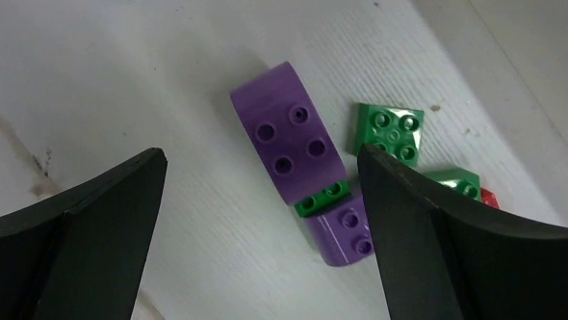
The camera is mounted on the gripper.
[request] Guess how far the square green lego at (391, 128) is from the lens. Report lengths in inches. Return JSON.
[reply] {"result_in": 8.2}
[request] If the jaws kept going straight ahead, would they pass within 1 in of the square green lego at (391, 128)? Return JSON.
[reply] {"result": false}
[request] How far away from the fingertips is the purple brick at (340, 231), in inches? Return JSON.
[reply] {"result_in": 3.1}
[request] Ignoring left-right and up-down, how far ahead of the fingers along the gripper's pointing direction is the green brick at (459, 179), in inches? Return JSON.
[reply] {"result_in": 0.8}
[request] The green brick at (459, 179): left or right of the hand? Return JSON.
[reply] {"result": "right"}
